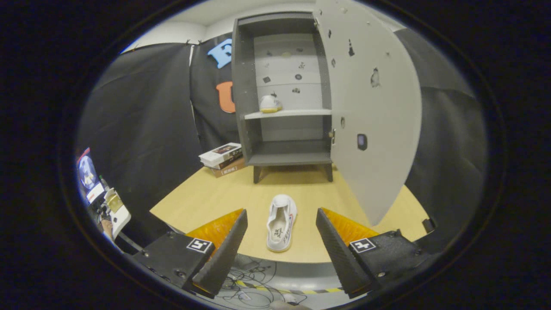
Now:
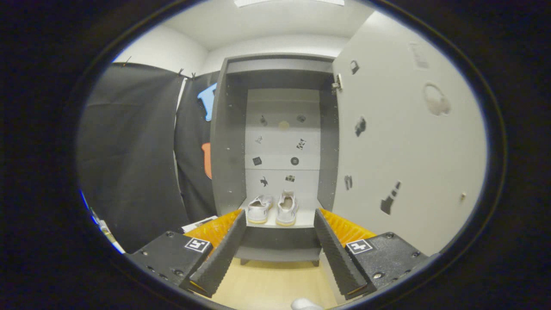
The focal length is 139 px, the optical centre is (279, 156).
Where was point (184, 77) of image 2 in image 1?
[191, 45]
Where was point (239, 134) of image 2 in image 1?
[251, 63]
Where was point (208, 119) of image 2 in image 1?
[220, 66]
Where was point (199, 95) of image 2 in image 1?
[209, 52]
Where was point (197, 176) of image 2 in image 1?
[213, 114]
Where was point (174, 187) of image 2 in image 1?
[192, 128]
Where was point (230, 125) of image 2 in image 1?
[244, 59]
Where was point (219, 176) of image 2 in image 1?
[239, 81]
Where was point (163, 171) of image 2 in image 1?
[181, 115]
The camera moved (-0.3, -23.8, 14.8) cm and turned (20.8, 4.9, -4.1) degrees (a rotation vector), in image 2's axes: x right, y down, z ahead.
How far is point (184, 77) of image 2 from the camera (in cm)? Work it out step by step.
In image 1: (191, 45)
Lens distortion: too large to triangulate
Depth by eye ≈ 80.0 cm
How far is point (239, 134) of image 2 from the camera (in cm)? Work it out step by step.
In image 1: (251, 63)
Lens distortion: too large to triangulate
Depth by eye ≈ 55.2 cm
